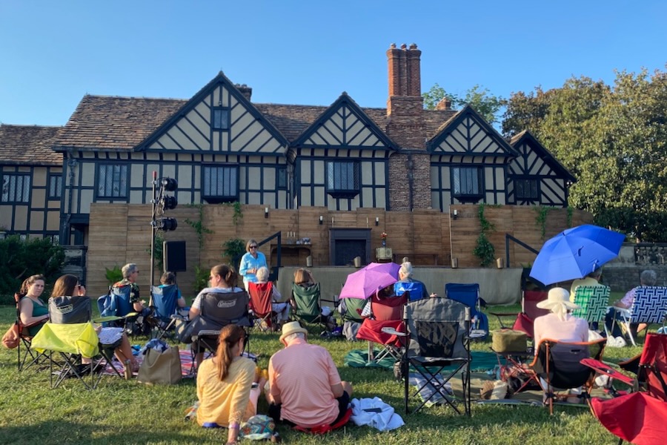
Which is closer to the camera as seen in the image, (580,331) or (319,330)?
(580,331)

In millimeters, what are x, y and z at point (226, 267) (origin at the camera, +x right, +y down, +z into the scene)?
(-1158, 485, 5672)

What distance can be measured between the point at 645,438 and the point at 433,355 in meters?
1.80

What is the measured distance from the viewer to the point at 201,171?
18.6 m

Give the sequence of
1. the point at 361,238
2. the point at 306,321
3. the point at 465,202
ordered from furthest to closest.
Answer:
the point at 465,202 > the point at 361,238 > the point at 306,321

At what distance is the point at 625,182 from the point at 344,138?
12098 millimetres

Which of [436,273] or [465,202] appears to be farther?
[465,202]

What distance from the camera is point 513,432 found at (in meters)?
3.88

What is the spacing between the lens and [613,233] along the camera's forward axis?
727 cm

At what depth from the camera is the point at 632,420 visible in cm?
317

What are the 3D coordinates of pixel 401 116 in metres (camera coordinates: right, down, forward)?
(2.62, -4.08, 20.28)

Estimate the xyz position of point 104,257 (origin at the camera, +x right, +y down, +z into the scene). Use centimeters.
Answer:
(-638, 98, 1464)

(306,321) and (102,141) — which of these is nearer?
(306,321)

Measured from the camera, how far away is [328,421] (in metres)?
3.86

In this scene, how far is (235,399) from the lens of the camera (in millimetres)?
3596

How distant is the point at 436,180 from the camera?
66.3 ft

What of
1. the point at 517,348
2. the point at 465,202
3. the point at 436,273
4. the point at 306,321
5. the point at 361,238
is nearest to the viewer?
the point at 517,348

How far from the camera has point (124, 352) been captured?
5.54 metres

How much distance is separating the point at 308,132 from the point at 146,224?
257 inches

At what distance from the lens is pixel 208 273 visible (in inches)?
589

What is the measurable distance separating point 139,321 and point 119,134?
13460mm

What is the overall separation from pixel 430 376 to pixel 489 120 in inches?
1255

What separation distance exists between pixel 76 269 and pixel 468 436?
15211 millimetres
